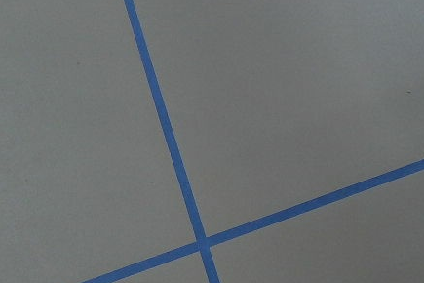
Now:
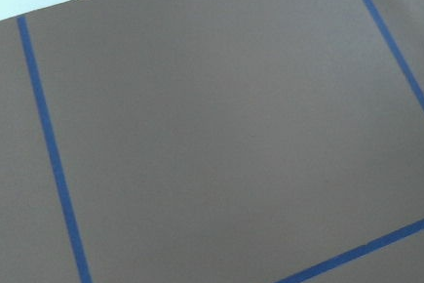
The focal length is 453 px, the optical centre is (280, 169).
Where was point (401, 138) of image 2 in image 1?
out of view
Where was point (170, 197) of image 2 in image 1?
[258, 103]
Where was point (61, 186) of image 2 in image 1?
[158, 91]
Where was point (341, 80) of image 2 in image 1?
out of view
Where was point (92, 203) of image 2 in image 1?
[186, 106]
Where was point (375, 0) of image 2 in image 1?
out of view
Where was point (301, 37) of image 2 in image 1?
out of view
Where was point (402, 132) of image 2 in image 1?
out of view
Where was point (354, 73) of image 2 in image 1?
out of view
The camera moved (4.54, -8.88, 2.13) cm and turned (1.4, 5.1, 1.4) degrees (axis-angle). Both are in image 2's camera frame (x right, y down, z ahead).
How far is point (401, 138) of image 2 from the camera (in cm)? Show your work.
In image 1: out of view, so can't triangulate
Estimated depth ≈ 50.8 cm
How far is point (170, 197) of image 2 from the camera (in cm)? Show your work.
In image 1: (258, 103)
Lens distortion: small
Without the rotation = (258, 103) rotated by (-1.4, -5.1, -1.4) degrees = (216, 115)
Shift in y = 115 - 197 = -82 px
Pixels from centre = 115 - 169 = -54 px
Depth = (focal length * move down - pixels from centre * move ahead) / shift = (453 * (-8.88) - (-54) * 2.13) / (-82) = (-4022.64 - (-115.02)) / (-82) = -3907.62 / (-82) = 47.7 cm
